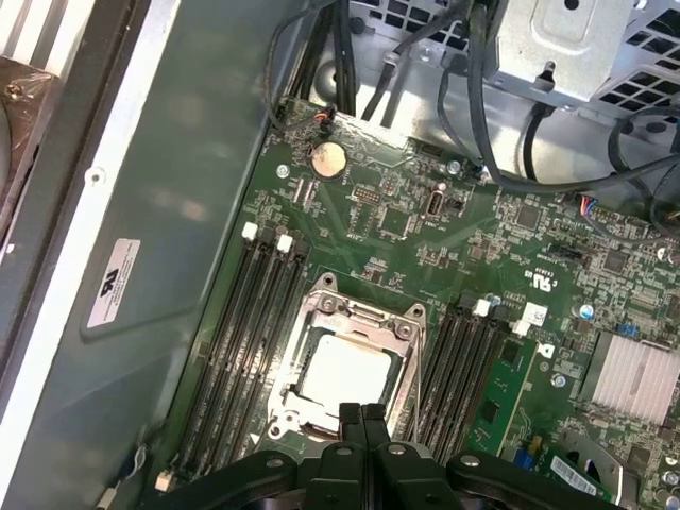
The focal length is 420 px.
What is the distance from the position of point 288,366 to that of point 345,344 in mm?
36

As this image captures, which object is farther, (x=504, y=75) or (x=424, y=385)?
(x=424, y=385)

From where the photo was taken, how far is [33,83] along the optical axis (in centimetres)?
26.3

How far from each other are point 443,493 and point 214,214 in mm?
168

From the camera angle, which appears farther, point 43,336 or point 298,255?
point 298,255

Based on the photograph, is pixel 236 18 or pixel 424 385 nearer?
pixel 236 18

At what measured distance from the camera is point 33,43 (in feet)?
0.88

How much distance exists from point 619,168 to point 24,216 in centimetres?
27.4

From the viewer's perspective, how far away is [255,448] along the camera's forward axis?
246mm

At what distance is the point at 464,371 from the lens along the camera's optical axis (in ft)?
0.80

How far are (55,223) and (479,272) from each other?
0.698 ft

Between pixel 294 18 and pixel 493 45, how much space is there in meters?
0.10

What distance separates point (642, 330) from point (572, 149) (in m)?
0.12

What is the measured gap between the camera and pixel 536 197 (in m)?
0.25

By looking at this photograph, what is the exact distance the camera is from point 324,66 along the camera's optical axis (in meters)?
0.26

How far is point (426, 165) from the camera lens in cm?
24.9

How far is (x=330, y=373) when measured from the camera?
24.0 centimetres

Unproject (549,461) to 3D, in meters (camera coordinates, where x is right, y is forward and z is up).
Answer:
(0.113, 0.222, -0.107)

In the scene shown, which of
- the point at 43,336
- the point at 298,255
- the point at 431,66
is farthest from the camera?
the point at 431,66

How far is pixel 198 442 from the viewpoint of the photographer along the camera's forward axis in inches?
9.61

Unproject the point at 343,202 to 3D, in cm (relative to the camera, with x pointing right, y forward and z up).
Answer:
(0.4, 24.8, 3.4)

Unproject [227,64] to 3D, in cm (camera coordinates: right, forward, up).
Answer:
(-4.2, 16.1, 7.5)

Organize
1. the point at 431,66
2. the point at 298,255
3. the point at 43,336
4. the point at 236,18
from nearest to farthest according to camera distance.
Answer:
the point at 43,336
the point at 236,18
the point at 298,255
the point at 431,66
